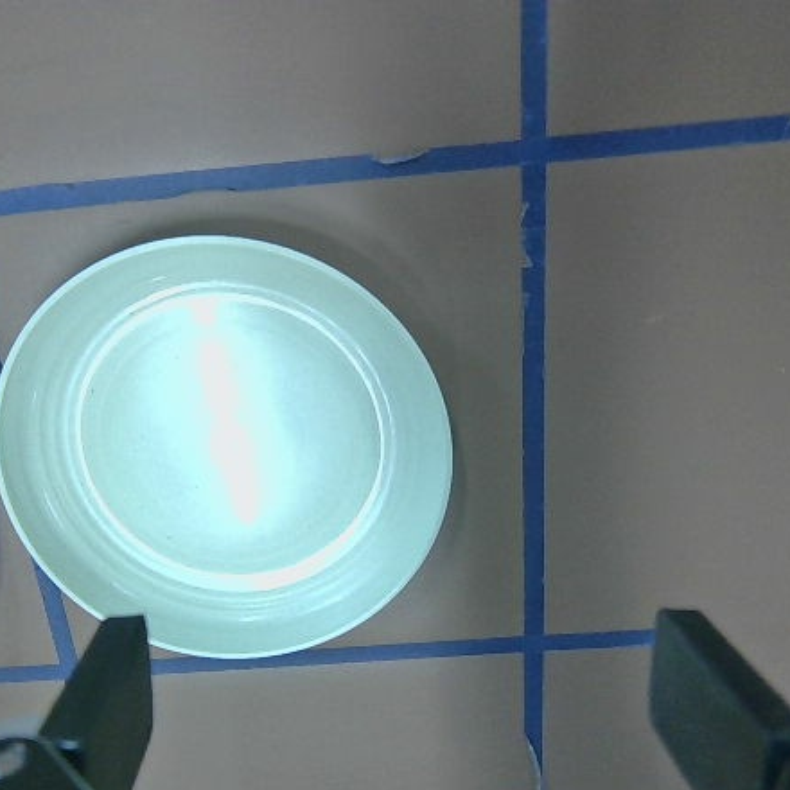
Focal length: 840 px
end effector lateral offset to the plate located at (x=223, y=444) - left by 6.8 centimeters
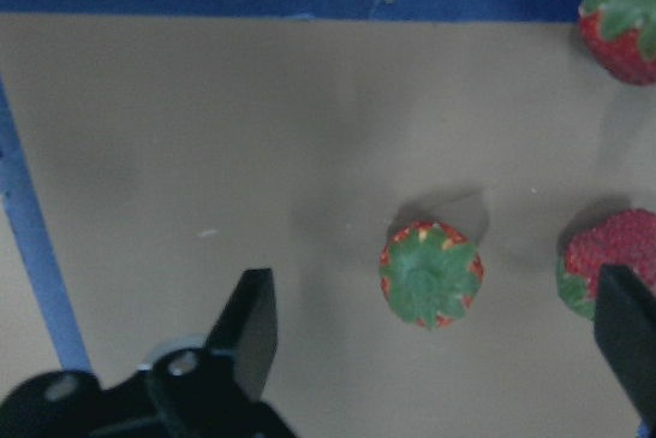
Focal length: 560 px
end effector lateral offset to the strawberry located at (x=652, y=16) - right by 4.6 centimeters
